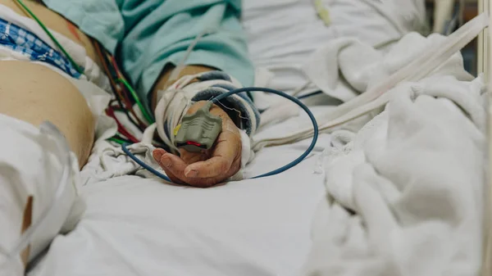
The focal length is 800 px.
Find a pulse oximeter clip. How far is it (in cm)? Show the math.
Location: (198, 130)
Opposite edges: (178, 147), (215, 115)
Size in pixels = sqrt((215 - 178)^2 + (147 - 115)^2) = 49 px
Actual size: about 6.4 cm
Depth = focal length * actual size / size in pixels = 800 * 6.4 / 49 = 104.5 cm
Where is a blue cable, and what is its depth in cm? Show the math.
Location: (238, 92)
Opposite edges: (128, 156), (315, 119)
Size in pixels = sqrt((315 - 128)^2 + (156 - 119)^2) = 191 px
Actual size: about 27.9 cm
Depth = focal length * actual size / size in pixels = 800 * 27.9 / 191 = 116.9 cm
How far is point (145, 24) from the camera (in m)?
1.454
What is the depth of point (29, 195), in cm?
86.3
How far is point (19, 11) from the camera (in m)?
1.247
